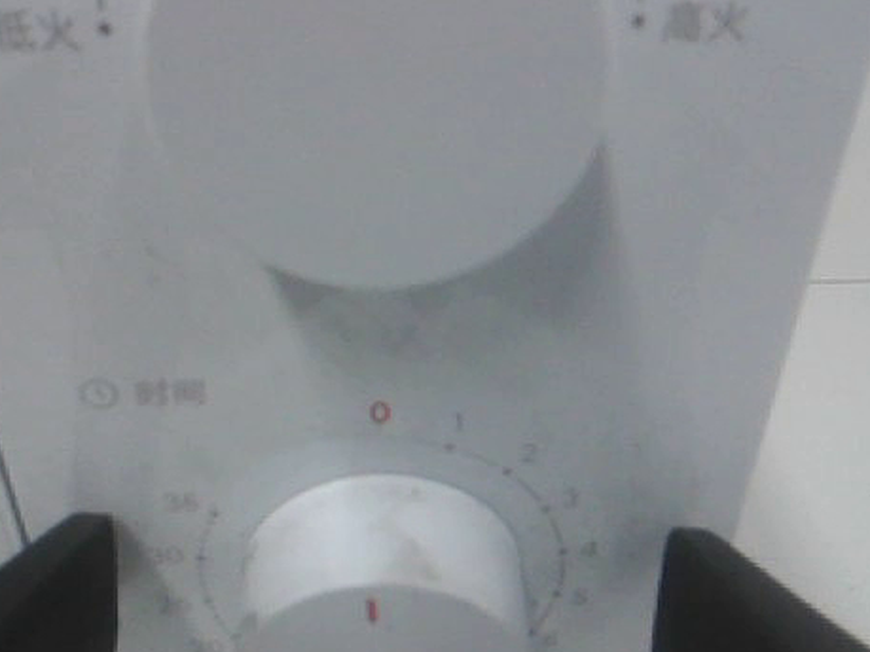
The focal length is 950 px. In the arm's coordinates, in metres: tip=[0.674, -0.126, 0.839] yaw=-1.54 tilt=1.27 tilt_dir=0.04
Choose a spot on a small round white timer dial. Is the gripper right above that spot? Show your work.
Small round white timer dial: pixel (374, 613)
Going straight down, the gripper lands at: (397, 587)
Gap right in the picture ≈ -0.002 m
Gap up in the picture ≈ -0.010 m
Picture right, in the arm's axes = (cos(yaw), sin(yaw)) = (cos(-1.54), sin(-1.54)) = (0.031, -1.000)
Picture up, in the arm's axes = (-sin(yaw), cos(yaw)) = (1.000, 0.031)
Move = gap right × picture right + gap up × picture up = -0.002 × (0.031, -1.000) + (-0.010) × (1.000, 0.031) = (-0.010, 0.002) m
Goal = tip + move = (0.674, -0.126) + (-0.010, 0.002) = (0.664, -0.124) m
Length of the move = √((-0.010)² + 0.002²) = 0.010 m
Lined up (within 0.02 m)? 0.010 < 0.02, so yes
